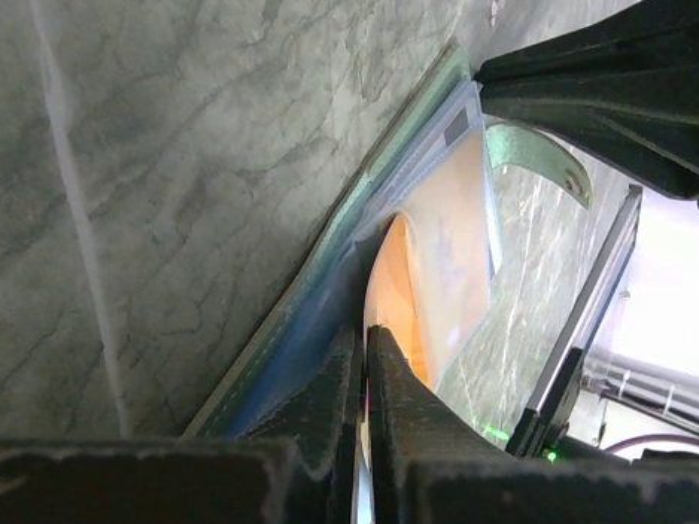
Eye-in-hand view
Estimate the distance from the camera to the point at (237, 459).
=> roughly 3.5 centimeters
How far is the point at (143, 5) from me, looking through this camera?
=> roughly 9.2 centimeters
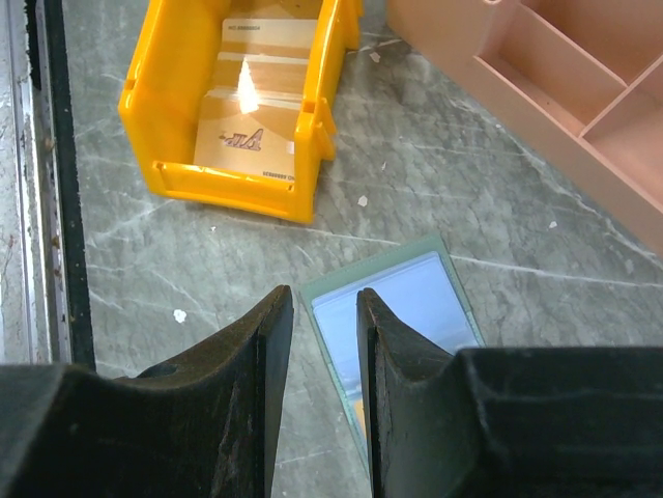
Estimate the distance from the camera to the point at (357, 248).
=> roughly 29.1 centimeters
How far is the point at (67, 108) from me, looking through this camera?
=> roughly 34.0 centimeters
